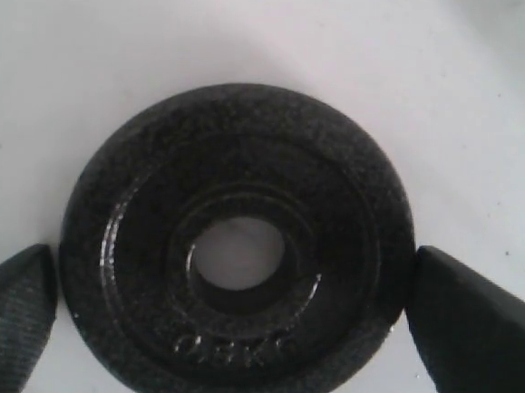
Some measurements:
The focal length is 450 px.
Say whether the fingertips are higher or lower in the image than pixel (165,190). lower
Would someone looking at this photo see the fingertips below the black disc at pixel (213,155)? yes
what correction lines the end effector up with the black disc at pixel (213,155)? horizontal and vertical left 4 millimetres, up 36 millimetres
